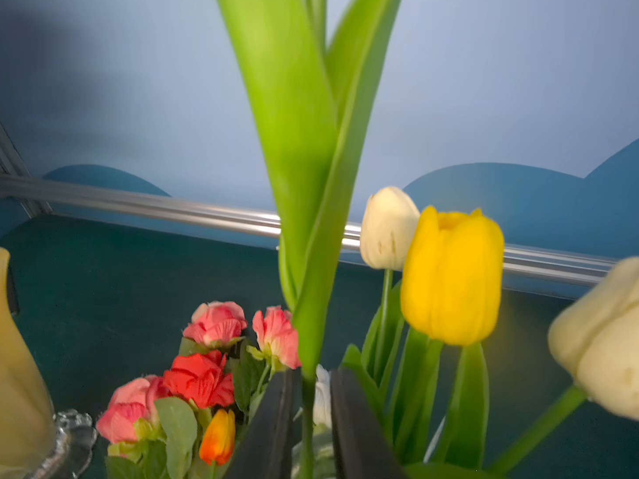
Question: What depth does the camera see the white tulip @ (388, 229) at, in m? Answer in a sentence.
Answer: I'd estimate 0.169 m.

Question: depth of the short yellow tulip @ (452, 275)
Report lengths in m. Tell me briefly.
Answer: 0.101 m.

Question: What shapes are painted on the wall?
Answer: Rounded, cloud-like blue shapes

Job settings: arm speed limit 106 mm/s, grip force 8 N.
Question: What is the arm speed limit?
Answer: 106 mm/s

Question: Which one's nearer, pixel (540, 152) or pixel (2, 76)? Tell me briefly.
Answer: Pixel (540, 152), by the look of it.

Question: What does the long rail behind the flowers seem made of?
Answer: Shiny metal

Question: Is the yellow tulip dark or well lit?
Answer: Well lit

